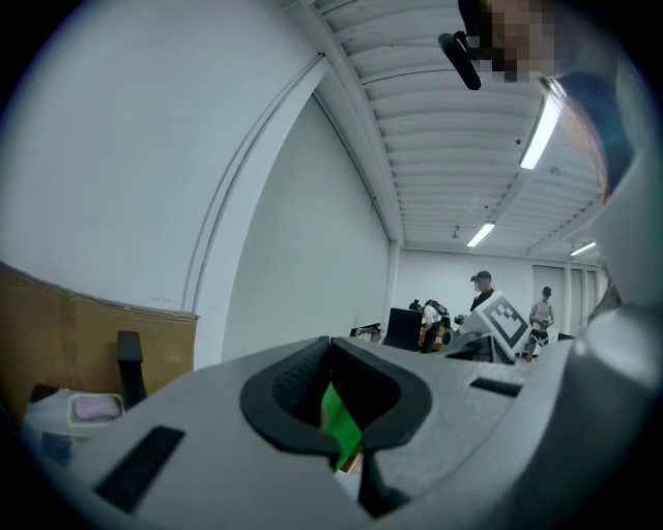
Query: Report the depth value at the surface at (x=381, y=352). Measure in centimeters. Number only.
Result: 8.1
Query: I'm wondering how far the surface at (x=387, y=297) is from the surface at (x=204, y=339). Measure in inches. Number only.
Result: 151.0
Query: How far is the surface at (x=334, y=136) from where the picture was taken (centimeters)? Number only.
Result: 126.8
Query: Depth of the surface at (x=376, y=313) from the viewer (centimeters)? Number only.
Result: 311.2
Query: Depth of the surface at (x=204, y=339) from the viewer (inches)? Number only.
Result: 13.1
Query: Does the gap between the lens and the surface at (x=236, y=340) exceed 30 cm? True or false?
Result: True.
